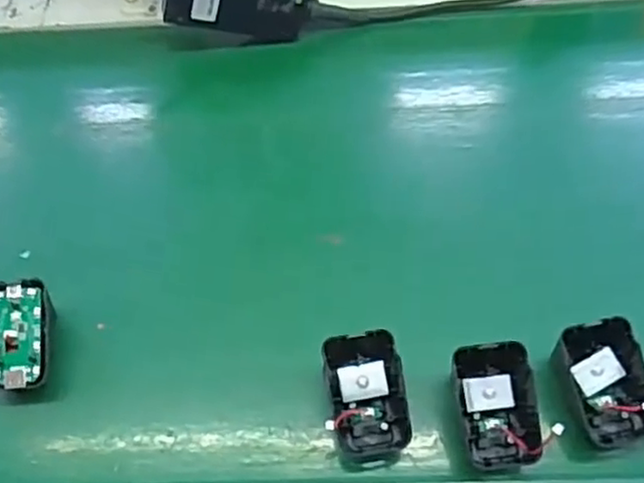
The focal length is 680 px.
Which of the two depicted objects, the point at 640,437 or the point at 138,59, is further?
the point at 138,59

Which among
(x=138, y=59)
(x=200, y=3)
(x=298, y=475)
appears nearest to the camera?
(x=298, y=475)

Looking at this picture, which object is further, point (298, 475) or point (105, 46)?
point (105, 46)

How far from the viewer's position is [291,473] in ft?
1.29

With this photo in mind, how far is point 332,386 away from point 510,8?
1.280ft

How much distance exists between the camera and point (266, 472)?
15.59 inches

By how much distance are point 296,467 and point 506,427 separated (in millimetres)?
126

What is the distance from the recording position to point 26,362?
410 millimetres

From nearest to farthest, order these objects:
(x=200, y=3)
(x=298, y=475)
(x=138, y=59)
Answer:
(x=298, y=475), (x=200, y=3), (x=138, y=59)

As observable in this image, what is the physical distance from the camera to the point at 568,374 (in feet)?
1.32

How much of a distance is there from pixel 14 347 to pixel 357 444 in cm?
22.3

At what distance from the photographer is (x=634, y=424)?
0.40 metres

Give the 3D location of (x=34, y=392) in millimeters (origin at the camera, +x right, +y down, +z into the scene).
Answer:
(-185, 97, 422)

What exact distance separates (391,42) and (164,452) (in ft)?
1.30

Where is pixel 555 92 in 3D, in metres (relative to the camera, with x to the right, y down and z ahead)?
(0.183, -0.117, 0.555)

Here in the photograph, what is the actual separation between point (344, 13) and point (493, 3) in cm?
13.2

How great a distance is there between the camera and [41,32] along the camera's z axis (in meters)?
0.60

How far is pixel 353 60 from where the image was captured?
592 mm

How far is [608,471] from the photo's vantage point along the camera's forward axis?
0.40 meters

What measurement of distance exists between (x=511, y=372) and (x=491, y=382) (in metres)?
0.01

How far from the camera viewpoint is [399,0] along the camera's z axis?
611 mm

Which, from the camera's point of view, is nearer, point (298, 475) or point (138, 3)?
point (298, 475)

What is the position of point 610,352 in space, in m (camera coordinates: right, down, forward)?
(0.171, 0.067, 0.412)
